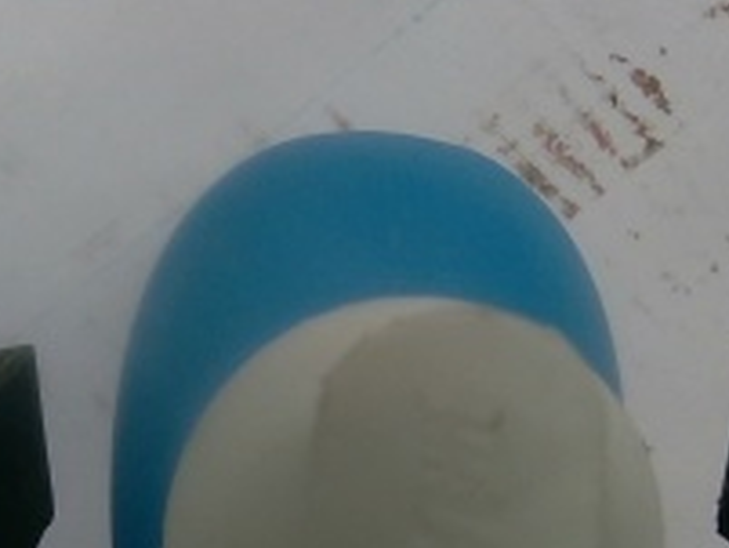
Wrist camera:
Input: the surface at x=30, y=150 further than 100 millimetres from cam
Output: yes
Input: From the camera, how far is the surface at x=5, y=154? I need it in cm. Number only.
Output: 23.1
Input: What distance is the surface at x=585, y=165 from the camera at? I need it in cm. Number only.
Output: 24.8
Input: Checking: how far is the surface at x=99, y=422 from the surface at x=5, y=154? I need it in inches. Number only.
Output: 3.4
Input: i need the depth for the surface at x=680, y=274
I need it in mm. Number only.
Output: 249
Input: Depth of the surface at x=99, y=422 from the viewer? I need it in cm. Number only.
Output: 22.9
